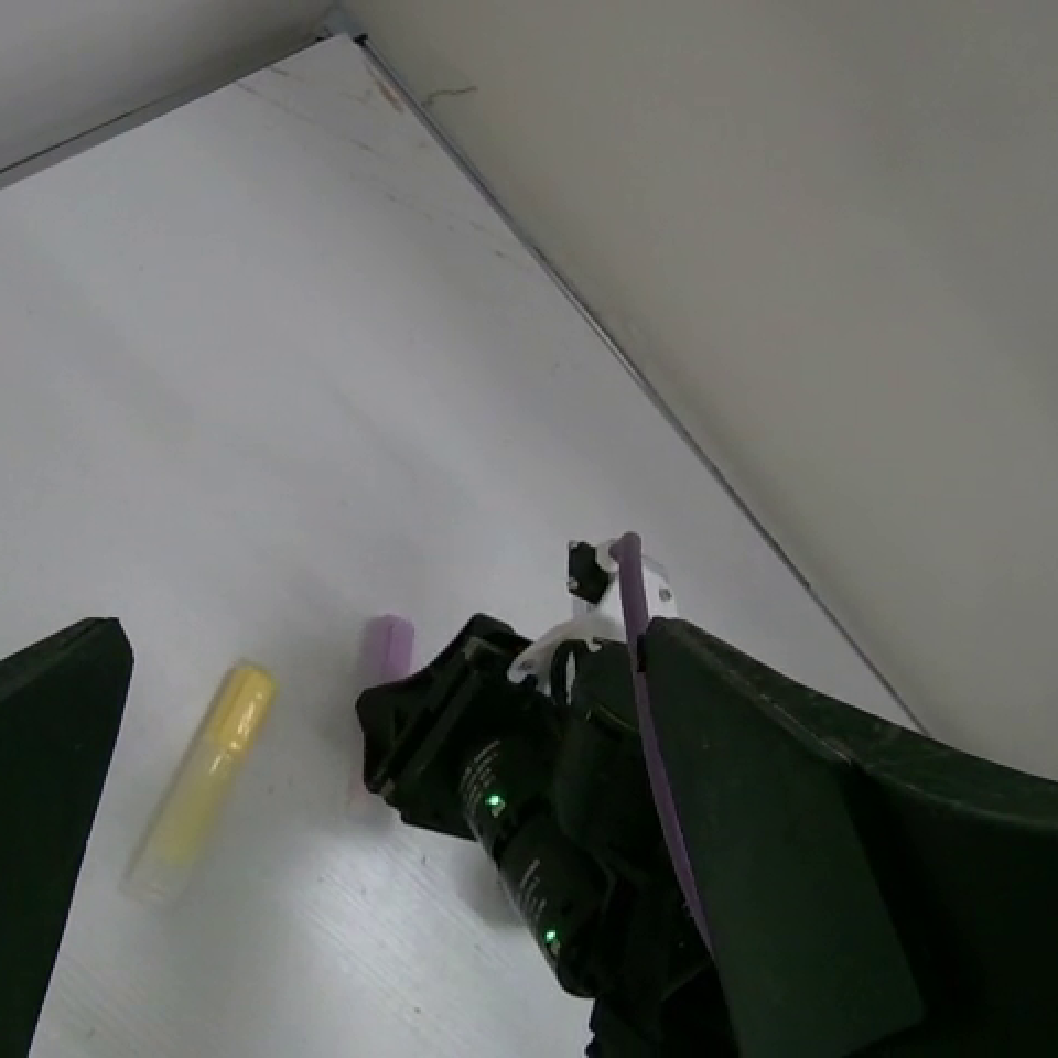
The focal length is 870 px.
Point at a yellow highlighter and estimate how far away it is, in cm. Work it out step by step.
Position in the image: (175, 843)
Edge pixels: (147, 900), (257, 666)
Apparent size = sqrt((257 - 147)^2 + (900 - 666)^2) = 259 px
Real size ≈ 11.8 cm
Distance from the camera = focal length * real size / apparent size = 870 * 11.8 / 259 = 39.6 cm
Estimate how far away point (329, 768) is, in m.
0.455
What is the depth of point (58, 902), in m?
0.121
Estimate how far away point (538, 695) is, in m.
0.367
